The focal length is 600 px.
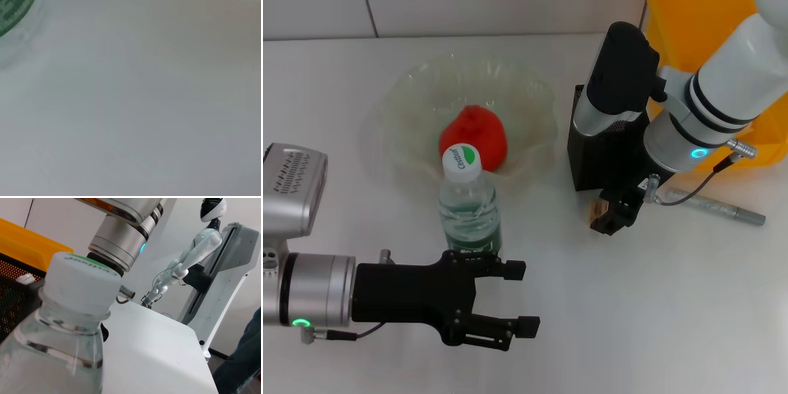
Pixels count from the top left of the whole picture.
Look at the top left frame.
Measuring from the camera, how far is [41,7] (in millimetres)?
218

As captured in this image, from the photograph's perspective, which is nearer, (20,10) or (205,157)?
(20,10)

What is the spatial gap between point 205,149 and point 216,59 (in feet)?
0.114

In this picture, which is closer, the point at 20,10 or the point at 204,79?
the point at 20,10

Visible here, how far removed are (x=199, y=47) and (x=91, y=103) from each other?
0.153ft

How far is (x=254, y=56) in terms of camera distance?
229 mm

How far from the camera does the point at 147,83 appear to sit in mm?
223

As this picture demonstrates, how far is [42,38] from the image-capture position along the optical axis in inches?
8.88

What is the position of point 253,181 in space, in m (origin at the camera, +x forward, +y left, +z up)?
(0.216, -0.043, -0.029)

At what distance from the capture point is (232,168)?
21.7 cm

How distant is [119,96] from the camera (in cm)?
22.1

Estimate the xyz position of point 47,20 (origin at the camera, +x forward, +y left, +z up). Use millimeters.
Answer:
(227, 32, 30)

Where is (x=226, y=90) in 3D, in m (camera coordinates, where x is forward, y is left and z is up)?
(0.225, -0.035, 0.003)

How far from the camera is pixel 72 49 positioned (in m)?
0.225

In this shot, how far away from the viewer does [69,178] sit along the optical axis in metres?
0.212

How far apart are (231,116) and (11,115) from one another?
3.14 inches

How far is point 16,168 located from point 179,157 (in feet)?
0.189

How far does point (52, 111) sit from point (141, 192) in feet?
0.141

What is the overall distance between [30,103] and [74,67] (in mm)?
21

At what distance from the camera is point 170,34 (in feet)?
0.752

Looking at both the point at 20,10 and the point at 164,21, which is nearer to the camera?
the point at 20,10
